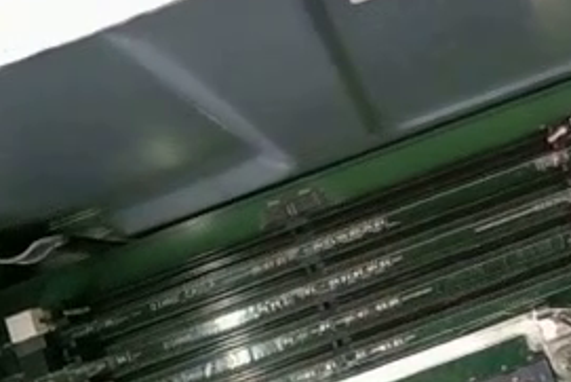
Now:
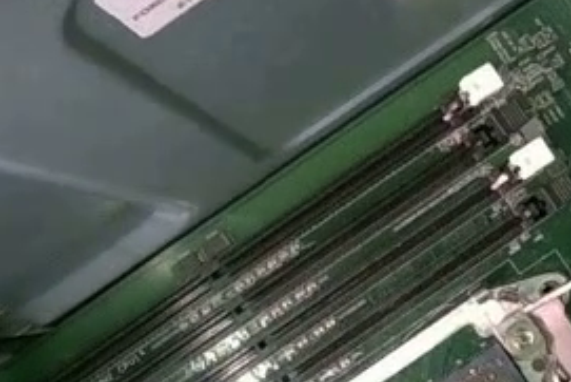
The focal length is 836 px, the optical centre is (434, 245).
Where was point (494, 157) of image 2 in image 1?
out of view
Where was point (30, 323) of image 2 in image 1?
[111, 230]
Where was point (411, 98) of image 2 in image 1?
[522, 112]
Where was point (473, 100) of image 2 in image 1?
out of view
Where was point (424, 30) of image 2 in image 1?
[557, 54]
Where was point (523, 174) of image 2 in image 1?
out of view
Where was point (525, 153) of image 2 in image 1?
out of view
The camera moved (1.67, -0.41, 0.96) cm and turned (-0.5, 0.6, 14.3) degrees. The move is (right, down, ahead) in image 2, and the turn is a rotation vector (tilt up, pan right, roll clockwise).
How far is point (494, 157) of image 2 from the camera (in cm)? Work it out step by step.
In image 1: out of view, so can't triangulate
Estimated depth ≈ 20.5 cm
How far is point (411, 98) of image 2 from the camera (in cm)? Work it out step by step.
In image 1: (522, 112)
Lens distortion: small
Without the rotation = (522, 112) rotated by (0.5, -0.6, -14.3) degrees = (477, 88)
Parallax in x = 477 - 411 = 66 px
Pixels from centre = 477 - 434 = 43 px
Depth = (focal length × move right - pixels from centre × move ahead) / parallax = (836 × 1.67 - 43 × 0.96) / 66 = (1396.12 - 41.28) / 66 = 1354.84 / 66 = 20.5 cm
